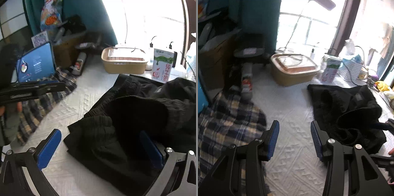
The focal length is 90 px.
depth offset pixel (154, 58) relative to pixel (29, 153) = 18.5 cm
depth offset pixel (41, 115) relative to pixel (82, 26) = -13.2 cm
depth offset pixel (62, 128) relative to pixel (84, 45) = -13.1 cm
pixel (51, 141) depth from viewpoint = 7.8 cm
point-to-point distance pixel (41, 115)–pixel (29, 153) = 21.3 cm
